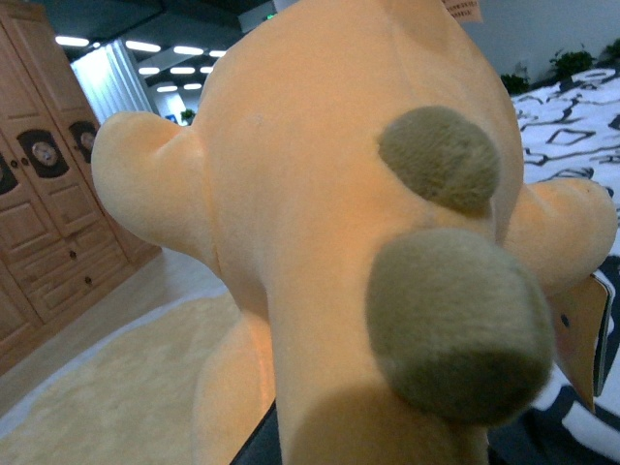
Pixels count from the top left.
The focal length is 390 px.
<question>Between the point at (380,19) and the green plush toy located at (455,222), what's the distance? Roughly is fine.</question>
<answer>not in this picture</answer>
<question>If you measured straight from the point at (132,166) to the point at (604,202) with a ruler, what would you get? Roughly is fine.</question>
<answer>15 centimetres</answer>
<question>How far is the point at (248,397) from where the picture was taken? Roughly is fine.</question>
<answer>11 centimetres</answer>
<question>Locate an orange-yellow plush toy and estimate the distance from the camera (cm).</question>
<answer>(320,212), 7 centimetres</answer>
